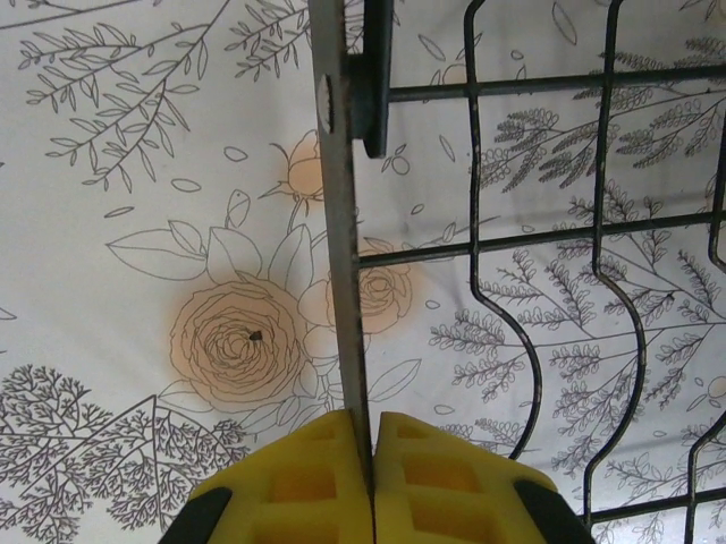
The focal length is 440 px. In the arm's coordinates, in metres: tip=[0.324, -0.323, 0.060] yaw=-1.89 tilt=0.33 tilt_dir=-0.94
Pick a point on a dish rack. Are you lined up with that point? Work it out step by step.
Dish rack: pixel (342, 96)
Spot straight below the gripper: (346, 358)
Gap right in the picture ≈ -0.008 m
Gap up in the picture ≈ 0.064 m
Picture right, in the arm's axes = (cos(yaw), sin(yaw)) = (cos(-1.89), sin(-1.89)) = (-0.314, -0.949)
Picture up, in the arm's axes = (-sin(yaw), cos(yaw)) = (0.949, -0.314)
Move = gap right * picture right + gap up * picture up = -0.008 * (-0.314, -0.949) + 0.064 * (0.949, -0.314) = (0.063, -0.013) m
Goal = tip + move = (0.324, -0.323) + (0.063, -0.013) = (0.387, -0.336) m
Length of the move = sqrt(0.063^2 + (-0.013)^2) = 0.064 m
Lined up (within 0.02 m)? 0.064 >= 0.02, so no
